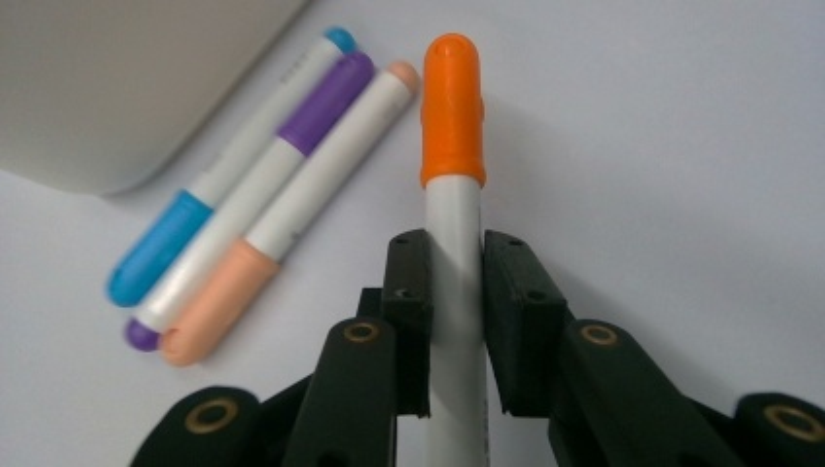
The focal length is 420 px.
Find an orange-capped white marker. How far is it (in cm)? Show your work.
Location: (250, 261)
Opposite edges: (169, 362), (411, 67)
Span in the image = √((411 - 169)² + (362 - 67)²) = 382 px
True span ≈ 13.5 cm
Distance from the camera = focal length × true span / span in the image = 420 × 13.5 / 382 = 14.8 cm
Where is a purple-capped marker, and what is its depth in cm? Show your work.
Location: (341, 84)
Opposite edges: (132, 345), (364, 55)
Span in the image = √((364 - 132)² + (345 - 55)²) = 371 px
True span ≈ 13.5 cm
Distance from the camera = focal length × true span / span in the image = 420 × 13.5 / 371 = 15.3 cm
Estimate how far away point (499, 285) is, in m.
0.082
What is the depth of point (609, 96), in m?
0.156
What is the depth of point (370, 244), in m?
0.154
